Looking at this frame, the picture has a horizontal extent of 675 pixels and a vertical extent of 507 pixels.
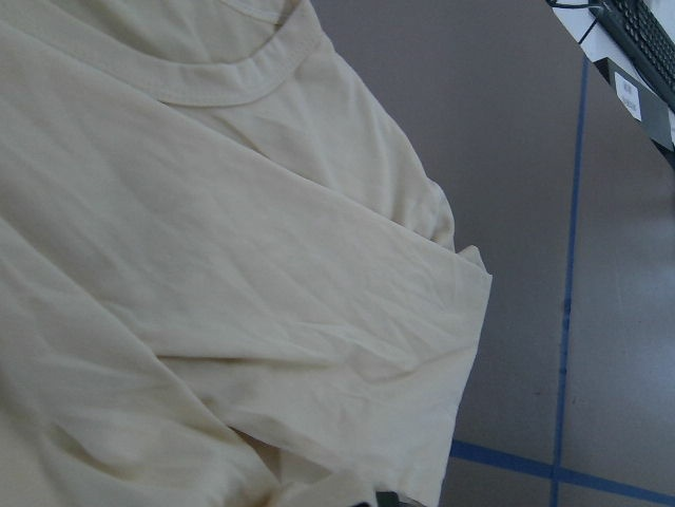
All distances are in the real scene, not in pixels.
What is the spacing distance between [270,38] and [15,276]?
160 millimetres

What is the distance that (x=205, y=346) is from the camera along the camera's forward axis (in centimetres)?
19.5

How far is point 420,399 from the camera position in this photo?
260mm

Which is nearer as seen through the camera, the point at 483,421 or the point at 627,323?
the point at 483,421

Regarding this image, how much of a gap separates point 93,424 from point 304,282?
0.345 feet

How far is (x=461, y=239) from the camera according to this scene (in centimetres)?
32.9

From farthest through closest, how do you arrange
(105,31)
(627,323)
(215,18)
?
(627,323), (215,18), (105,31)

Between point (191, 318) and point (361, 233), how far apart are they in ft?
0.337

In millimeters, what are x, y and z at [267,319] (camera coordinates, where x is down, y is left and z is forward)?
(28, 32, 220)

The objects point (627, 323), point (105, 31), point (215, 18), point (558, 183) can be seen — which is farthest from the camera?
point (627, 323)

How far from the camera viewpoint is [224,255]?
0.211 m

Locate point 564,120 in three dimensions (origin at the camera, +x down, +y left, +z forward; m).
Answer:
(-0.124, -0.208, 0.450)

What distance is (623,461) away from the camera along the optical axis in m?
0.448

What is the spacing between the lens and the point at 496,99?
37.8 cm

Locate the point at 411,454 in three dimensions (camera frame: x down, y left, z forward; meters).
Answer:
(0.100, -0.037, 0.249)

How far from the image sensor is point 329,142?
26.1 cm

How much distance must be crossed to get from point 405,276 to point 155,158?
144 mm

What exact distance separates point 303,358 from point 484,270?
0.152 metres

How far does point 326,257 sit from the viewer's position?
9.66 inches

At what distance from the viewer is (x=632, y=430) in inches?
18.40

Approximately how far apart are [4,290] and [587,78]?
53.1 cm

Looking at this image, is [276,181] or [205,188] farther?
[276,181]
